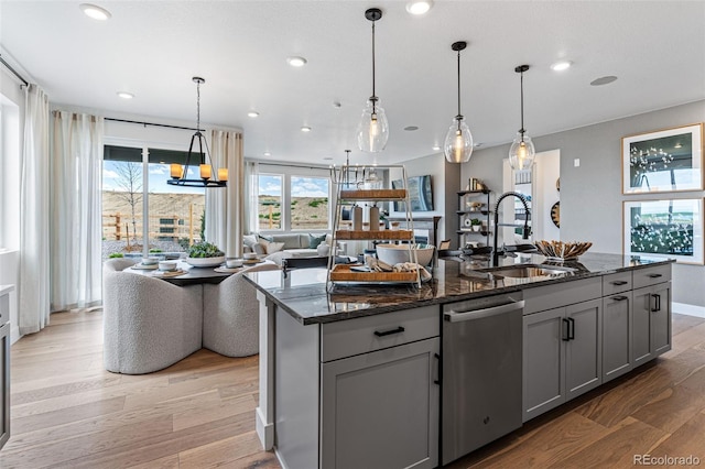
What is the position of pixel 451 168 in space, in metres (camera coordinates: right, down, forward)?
(2.21, -1.47, 7.63)

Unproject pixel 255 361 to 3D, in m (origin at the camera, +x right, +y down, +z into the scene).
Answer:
(-0.83, 1.09, 2.91)

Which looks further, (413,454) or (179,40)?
(179,40)

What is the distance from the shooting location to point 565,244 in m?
2.73

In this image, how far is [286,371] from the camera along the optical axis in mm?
1573

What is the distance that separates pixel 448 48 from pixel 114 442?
3.57 meters

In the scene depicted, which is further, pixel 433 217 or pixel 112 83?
pixel 433 217

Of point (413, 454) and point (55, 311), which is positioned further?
point (55, 311)

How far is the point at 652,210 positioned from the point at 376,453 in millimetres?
5182

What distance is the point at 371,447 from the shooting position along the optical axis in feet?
4.39

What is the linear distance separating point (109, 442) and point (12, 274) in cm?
267

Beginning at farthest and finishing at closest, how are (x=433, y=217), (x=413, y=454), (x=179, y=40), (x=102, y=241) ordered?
(x=433, y=217), (x=102, y=241), (x=179, y=40), (x=413, y=454)

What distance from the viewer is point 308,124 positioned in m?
5.33

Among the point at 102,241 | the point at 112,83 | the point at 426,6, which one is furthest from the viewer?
the point at 102,241

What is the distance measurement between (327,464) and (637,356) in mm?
2568

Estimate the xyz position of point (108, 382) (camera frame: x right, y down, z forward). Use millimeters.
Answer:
(-1797, 1091, 2512)

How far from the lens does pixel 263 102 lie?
432 cm

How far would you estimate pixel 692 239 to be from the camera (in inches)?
167

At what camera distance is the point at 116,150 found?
16.2 ft

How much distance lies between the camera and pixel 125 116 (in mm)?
4797

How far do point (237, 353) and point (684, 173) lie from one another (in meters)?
5.61

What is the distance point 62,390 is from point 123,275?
0.85 m

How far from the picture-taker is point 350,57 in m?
3.07
